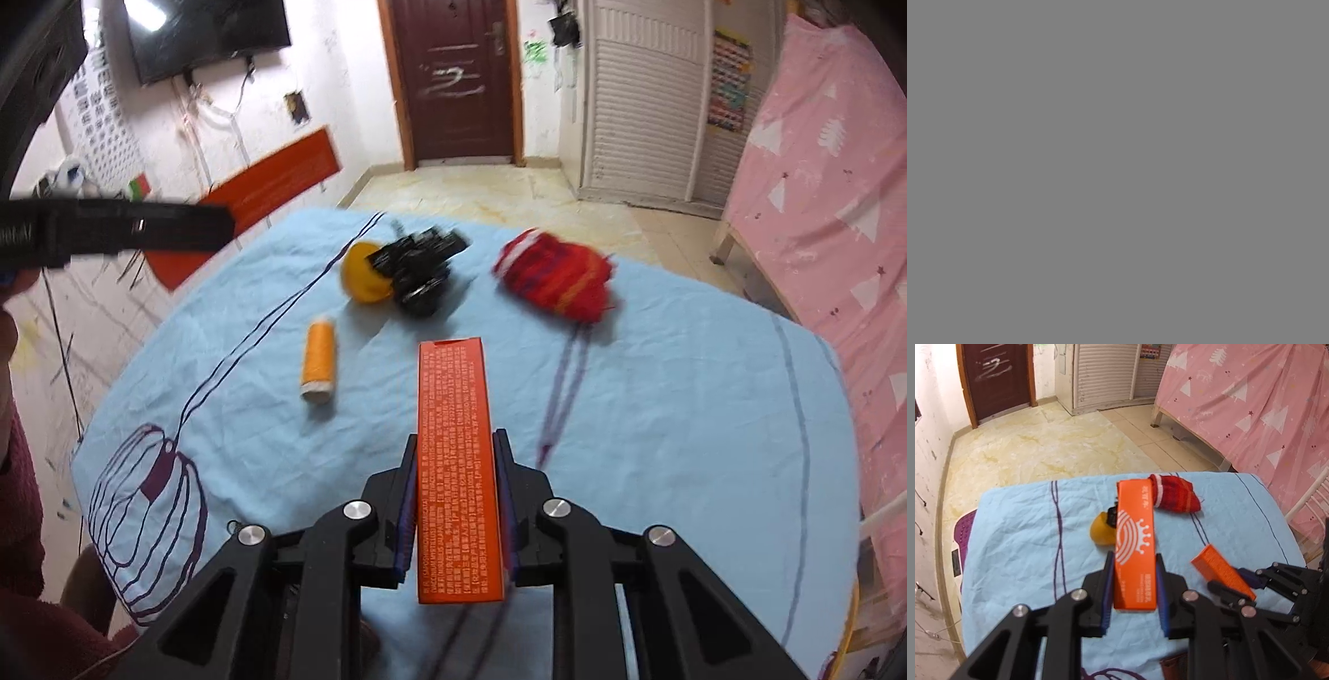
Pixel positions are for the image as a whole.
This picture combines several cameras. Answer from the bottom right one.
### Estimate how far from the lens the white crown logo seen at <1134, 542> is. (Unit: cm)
11.3cm

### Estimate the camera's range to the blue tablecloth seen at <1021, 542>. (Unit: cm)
22.8cm

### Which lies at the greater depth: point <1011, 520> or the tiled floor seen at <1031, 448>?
The tiled floor seen at <1031, 448>

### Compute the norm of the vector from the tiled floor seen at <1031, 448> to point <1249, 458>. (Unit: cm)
177.4cm

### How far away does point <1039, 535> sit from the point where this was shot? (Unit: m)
0.238m

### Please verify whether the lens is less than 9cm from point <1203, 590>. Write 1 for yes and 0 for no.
0

